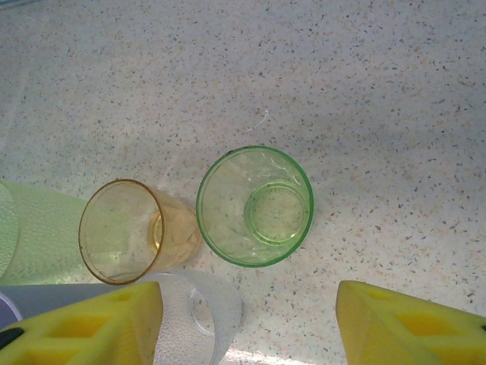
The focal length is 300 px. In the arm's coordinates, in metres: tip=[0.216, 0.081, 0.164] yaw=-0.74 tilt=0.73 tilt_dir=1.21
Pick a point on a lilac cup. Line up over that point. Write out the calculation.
Lilac cup: at (15, 300)
Spot straight below the gripper: (307, 266)
Error right in the image ≈ -0.149 m
Error up in the image ≈ -0.014 m
Image right, in the arm's axes = (cos(yaw), sin(yaw)) = (cos(-0.74), sin(-0.74)) = (0.738, -0.674)
Image up, in the arm's axes = (-sin(yaw), cos(yaw)) = (0.674, 0.738)
Move = error right × image right + error up × image up = -0.149 × (0.738, -0.674) + (-0.014) × (0.674, 0.738) = (-0.119, 0.090) m
Target = tip + move = (0.216, 0.081) + (-0.119, 0.090) = (0.097, 0.171) m
Distance to move = √((-0.119)² + 0.090²) = 0.149 m
Lined up already (within 0.02 m)? 0.149 ≥ 0.02, so no
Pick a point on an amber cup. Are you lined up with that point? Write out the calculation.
Amber cup: at (122, 232)
Spot straight below the gripper: (307, 266)
Error right in the image ≈ -0.150 m
Error up in the image ≈ 0.028 m
Image right, in the arm's axes = (cos(yaw), sin(yaw)) = (cos(-0.74), sin(-0.74)) = (0.738, -0.674)
Image up, in the arm's axes = (-sin(yaw), cos(yaw)) = (0.674, 0.738)
Move = error right × image right + error up × image up = -0.150 × (0.738, -0.674) + 0.028 × (0.674, 0.738) = (-0.092, 0.122) m
Target = tip + move = (0.216, 0.081) + (-0.092, 0.122) = (0.124, 0.203) m
Distance to move = √((-0.092)² + 0.122²) = 0.153 m
Lined up (within 0.02 m)? 0.153 ≥ 0.02, so no
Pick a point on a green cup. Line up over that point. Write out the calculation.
Green cup: at (254, 206)
Spot straight below the gripper: (307, 266)
Error right in the image ≈ -0.043 m
Error up in the image ≈ 0.050 m
Image right, in the arm's axes = (cos(yaw), sin(yaw)) = (cos(-0.74), sin(-0.74)) = (0.738, -0.674)
Image up, in the arm's axes = (-sin(yaw), cos(yaw)) = (0.674, 0.738)
Move = error right × image right + error up × image up = -0.043 × (0.738, -0.674) + 0.050 × (0.674, 0.738) = (0.002, 0.066) m
Target = tip + move = (0.216, 0.081) + (0.002, 0.066) = (0.218, 0.147) m
Distance to move = √(0.002² + 0.066²) = 0.066 m
Lined up already (within 0.02 m)? 0.066 ≥ 0.02, so no
